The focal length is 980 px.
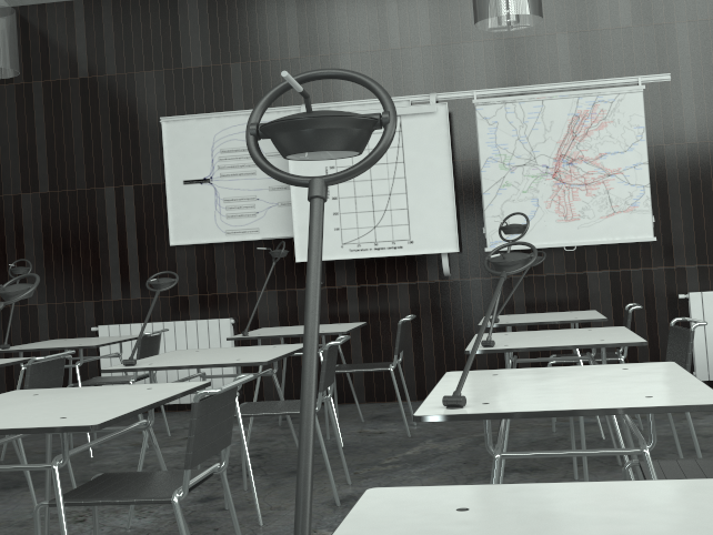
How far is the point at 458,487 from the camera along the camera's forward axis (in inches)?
58.9

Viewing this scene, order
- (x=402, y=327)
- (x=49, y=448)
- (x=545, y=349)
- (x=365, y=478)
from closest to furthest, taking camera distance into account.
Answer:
(x=49, y=448)
(x=545, y=349)
(x=365, y=478)
(x=402, y=327)

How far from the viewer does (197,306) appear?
7557mm

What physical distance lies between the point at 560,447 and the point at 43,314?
4.41 m

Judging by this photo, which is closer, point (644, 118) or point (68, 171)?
point (644, 118)

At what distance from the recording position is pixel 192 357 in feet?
14.3

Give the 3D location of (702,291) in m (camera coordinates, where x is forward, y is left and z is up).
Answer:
(6.93, -2.45, -0.17)

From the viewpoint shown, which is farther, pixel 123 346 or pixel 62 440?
pixel 123 346

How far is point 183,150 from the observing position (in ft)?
24.7

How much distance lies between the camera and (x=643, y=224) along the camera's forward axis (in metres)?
6.92

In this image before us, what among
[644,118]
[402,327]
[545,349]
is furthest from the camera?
[644,118]

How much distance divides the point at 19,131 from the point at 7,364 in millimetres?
3528

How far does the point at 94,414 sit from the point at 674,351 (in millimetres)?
2595

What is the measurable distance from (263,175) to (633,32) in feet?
9.56

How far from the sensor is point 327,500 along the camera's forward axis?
171 inches

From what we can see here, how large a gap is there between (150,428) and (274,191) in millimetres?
4336

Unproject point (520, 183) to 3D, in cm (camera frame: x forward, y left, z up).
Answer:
(704, -118, 60)

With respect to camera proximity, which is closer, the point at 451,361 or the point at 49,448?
the point at 49,448

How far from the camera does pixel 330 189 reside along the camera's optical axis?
282 inches

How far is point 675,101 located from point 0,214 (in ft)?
17.1

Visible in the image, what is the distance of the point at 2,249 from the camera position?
25.7ft

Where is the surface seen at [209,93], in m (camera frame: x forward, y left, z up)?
(7.56, 1.13, 1.33)

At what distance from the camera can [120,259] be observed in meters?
7.66
